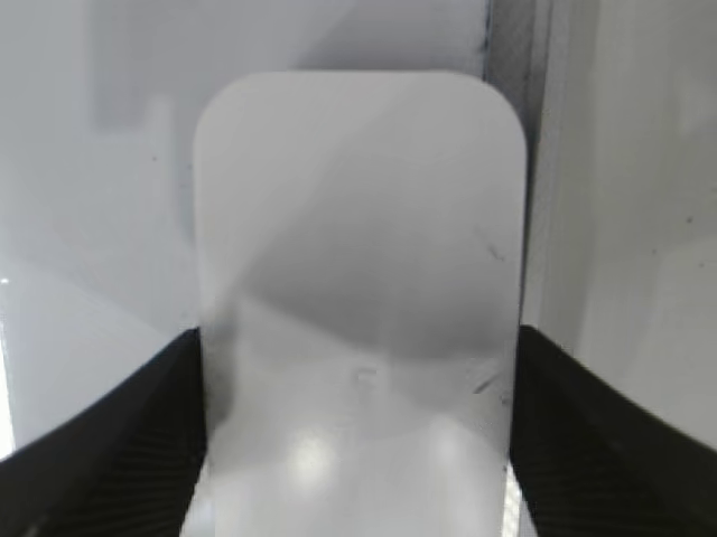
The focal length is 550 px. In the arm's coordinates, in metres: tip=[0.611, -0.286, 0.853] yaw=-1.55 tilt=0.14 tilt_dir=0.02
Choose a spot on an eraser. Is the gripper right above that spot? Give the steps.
Eraser: pixel (360, 302)
Going straight down, the gripper lands at: (355, 363)
Gap right in the picture ≈ 0.001 m
Gap up in the picture ≈ 0.020 m
Picture right, in the arm's axes = (cos(yaw), sin(yaw)) = (cos(-1.55), sin(-1.55)) = (0.021, -1.000)
Picture up, in the arm's axes = (-sin(yaw), cos(yaw)) = (1.000, 0.021)
Move = gap right × picture right + gap up × picture up = 0.001 × (0.021, -1.000) + 0.020 × (1.000, 0.021) = (0.020, -0.001) m
Target = tip + move = (0.611, -0.286) + (0.020, -0.001) = (0.631, -0.287) m
Length of the move = √(0.020² + (-0.001)²) = 0.02002 m
Lined up (within 0.02 m)? 0.02002 ≥ 0.02, so no
